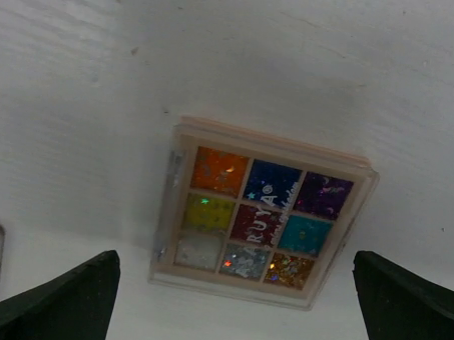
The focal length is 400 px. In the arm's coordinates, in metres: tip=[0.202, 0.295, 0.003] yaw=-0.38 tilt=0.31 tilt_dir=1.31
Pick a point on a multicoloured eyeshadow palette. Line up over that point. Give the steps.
Multicoloured eyeshadow palette: pixel (264, 215)
Going straight down, the gripper lands at: (235, 248)
Error right in the image ≈ 0.011 m
Error up in the image ≈ 0.016 m
Image right, in the arm's axes = (cos(yaw), sin(yaw)) = (cos(-0.38), sin(-0.38)) = (0.929, -0.371)
Image up, in the arm's axes = (-sin(yaw), cos(yaw)) = (0.371, 0.929)
Move = error right · image right + error up · image up = 0.011 · (0.929, -0.371) + 0.016 · (0.371, 0.929) = (0.016, 0.011) m
Goal = tip + move = (0.202, 0.295) + (0.016, 0.011) = (0.218, 0.306) m
Length of the move = √(0.016² + 0.011²) = 0.019 m
Lined up already (within 0.02 m)? 0.019 < 0.02, so yes
